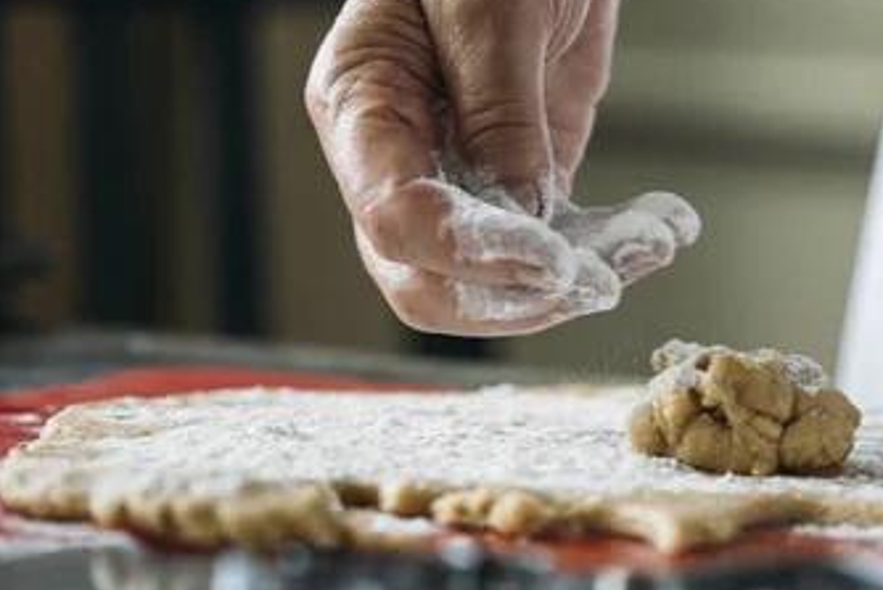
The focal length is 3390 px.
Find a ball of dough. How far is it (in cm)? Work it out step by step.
Position in the image: (744, 414)
Edge pixels: (641, 400), (857, 424)
Apparent size = sqrt((857 - 641)^2 + (424 - 400)^2) = 217 px
Real size: about 5.8 cm
Distance from the camera = focal length * real size / apparent size = 3390 * 5.8 / 217 = 90.6 cm
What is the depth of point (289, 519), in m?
0.771
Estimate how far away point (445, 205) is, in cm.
89.0
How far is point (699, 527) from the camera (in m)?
0.806
